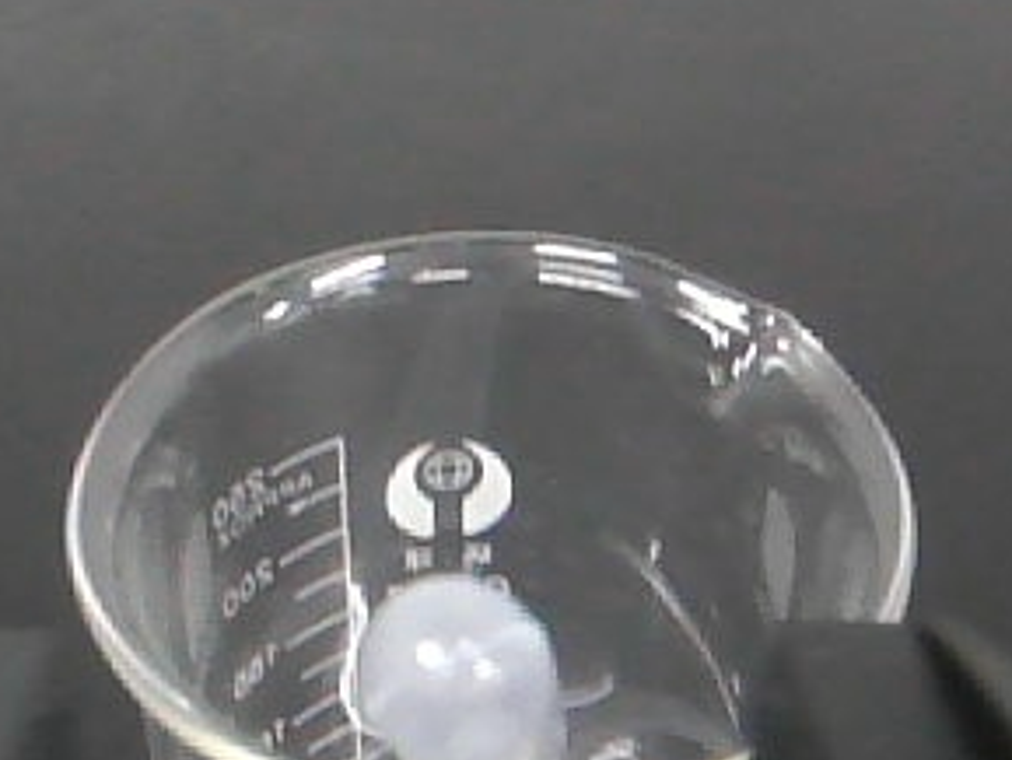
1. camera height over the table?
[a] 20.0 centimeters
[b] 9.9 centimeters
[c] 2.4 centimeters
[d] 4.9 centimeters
[a]
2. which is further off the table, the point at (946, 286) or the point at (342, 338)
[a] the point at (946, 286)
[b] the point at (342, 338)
[b]
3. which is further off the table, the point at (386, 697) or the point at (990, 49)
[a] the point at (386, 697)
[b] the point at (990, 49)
[a]
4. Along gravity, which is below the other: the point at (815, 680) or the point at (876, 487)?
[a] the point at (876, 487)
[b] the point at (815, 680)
[a]
